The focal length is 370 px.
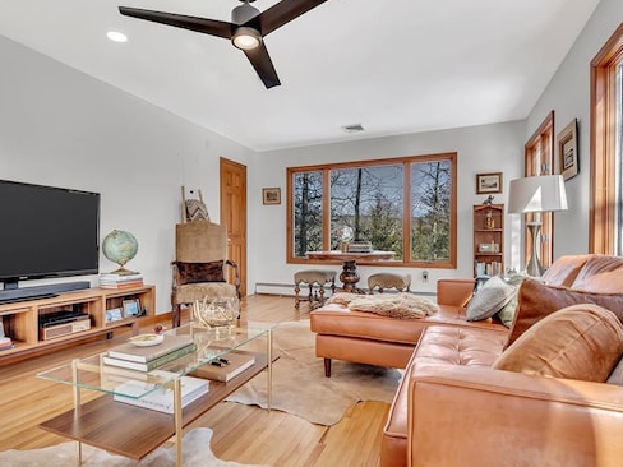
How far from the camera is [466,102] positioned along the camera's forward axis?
444 cm

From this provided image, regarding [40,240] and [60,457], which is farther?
[40,240]

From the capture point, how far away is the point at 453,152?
212 inches

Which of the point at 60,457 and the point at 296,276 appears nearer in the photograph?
the point at 60,457

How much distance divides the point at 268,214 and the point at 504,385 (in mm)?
5691

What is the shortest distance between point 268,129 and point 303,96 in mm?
1308

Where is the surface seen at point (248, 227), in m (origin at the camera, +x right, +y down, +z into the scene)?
(-1.08, -0.09, 6.25)

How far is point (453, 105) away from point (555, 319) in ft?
13.1

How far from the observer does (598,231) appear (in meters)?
2.69

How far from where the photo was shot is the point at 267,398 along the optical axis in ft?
7.10

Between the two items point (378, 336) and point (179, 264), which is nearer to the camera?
point (378, 336)

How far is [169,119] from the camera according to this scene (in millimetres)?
4432

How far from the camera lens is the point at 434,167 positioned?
555cm

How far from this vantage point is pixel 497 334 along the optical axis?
7.03ft

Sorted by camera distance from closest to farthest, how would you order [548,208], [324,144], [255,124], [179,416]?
[179,416], [548,208], [255,124], [324,144]

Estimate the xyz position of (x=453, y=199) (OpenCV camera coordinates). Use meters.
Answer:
(2.00, -0.47, 5.42)

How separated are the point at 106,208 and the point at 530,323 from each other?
12.0 ft

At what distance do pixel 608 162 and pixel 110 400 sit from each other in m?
3.34

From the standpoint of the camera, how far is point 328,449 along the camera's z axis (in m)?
1.69

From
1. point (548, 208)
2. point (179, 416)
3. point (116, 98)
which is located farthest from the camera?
point (116, 98)

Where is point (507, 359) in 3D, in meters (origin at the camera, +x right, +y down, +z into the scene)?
(0.52, 0.33, 1.01)

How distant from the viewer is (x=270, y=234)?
636cm

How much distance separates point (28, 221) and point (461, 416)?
3.30 meters
